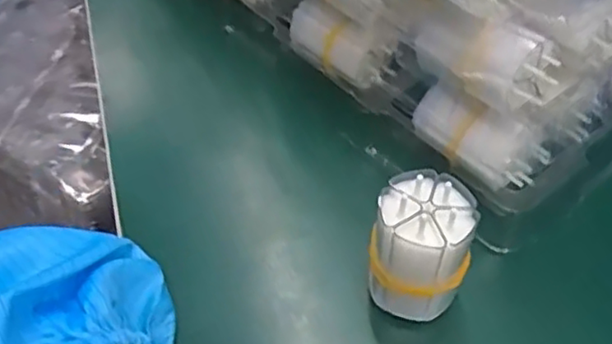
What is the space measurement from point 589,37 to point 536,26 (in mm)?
38

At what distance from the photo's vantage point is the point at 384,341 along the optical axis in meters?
0.295

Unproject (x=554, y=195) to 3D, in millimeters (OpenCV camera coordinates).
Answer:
(126, 12, 329)

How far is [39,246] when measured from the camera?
0.269m

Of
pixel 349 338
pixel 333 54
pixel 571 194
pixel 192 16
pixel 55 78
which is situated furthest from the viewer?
pixel 55 78

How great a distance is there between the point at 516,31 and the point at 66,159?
523 millimetres

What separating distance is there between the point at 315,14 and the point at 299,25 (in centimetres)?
1.5

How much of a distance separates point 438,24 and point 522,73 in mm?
45

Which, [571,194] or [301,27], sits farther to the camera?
[301,27]

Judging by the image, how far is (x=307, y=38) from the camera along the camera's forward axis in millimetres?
379

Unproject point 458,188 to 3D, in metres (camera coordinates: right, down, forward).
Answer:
(0.061, 0.007, 0.261)

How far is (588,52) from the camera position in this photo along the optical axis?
1.043 ft

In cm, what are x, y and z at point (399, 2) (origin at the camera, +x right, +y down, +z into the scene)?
(4.8, -8.7, 33.4)

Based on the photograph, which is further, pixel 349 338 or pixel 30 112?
pixel 30 112

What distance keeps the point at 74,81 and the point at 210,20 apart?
392 mm

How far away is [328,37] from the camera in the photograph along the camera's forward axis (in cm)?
36.9

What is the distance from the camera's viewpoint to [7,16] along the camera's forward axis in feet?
2.713

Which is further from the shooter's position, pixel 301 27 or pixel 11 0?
pixel 11 0

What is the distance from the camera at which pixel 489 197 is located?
32.2cm

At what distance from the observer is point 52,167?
672 mm

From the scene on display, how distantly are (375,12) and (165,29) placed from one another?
0.533 ft

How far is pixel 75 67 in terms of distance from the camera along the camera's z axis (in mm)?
771

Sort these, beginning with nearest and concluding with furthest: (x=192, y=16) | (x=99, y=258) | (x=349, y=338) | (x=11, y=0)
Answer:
1. (x=99, y=258)
2. (x=349, y=338)
3. (x=192, y=16)
4. (x=11, y=0)
